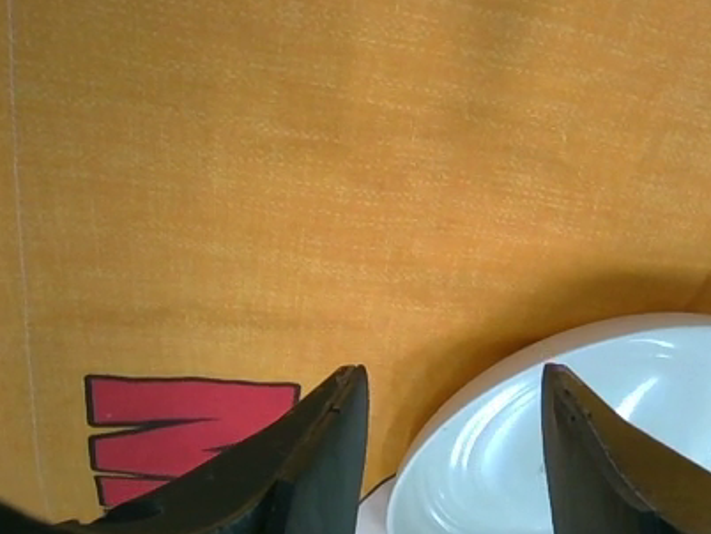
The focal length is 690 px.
Q1. is pixel (512, 214) closer than 20 in to the camera
Answer in JSON.
A1. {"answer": true}

Q2. Can you tell if pixel (359, 34) is closer to the camera than pixel (460, 354)? Answer in JSON.
A2. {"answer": true}

Q3. Along the optical axis, what's the offset from pixel (481, 80) to the plate @ (690, 409)? Give it in inches. A rough figure will do. Answer in JSON.
A3. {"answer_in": 4}

Q4. how far between pixel (512, 214) and the plate @ (690, 409)
Give it in inches. A rough figure will do. Answer in JSON.
A4. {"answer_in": 6}

Q5. In the actual world, pixel (692, 518) is how far from pixel (669, 92)? Give it in inches. A rough figure will do. Answer in JSON.
A5. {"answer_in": 7}

Q6. the depth at pixel (252, 16)? Give it in inches. A rough figure will do. Answer in JSON.
A6. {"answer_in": 7}

Q7. How far away does pixel (669, 92) sit from the point where this was shot? Give it in inches. A rough figure will do. Answer in JSON.
A7. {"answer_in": 8}

